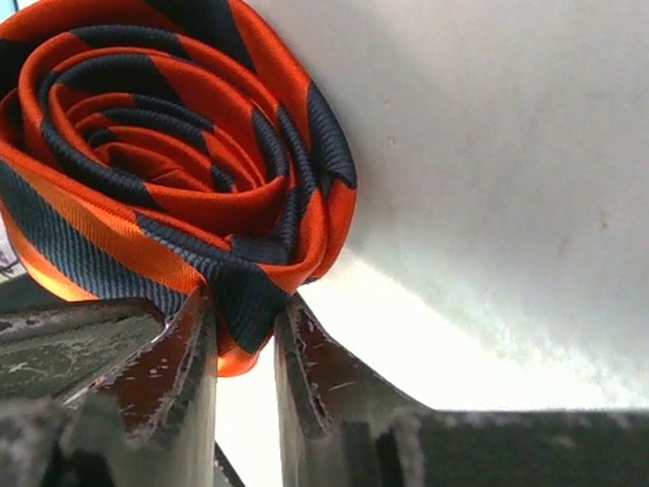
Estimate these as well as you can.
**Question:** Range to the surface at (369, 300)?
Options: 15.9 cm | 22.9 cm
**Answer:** 15.9 cm

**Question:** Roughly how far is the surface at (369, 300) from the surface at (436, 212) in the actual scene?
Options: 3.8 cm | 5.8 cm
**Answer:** 3.8 cm

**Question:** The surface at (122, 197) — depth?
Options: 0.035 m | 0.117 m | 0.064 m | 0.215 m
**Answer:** 0.117 m

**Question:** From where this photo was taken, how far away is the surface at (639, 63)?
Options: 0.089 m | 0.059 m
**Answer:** 0.089 m

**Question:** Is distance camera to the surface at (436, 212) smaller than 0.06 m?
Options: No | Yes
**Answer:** No

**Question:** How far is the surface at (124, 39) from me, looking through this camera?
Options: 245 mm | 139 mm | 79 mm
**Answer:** 139 mm

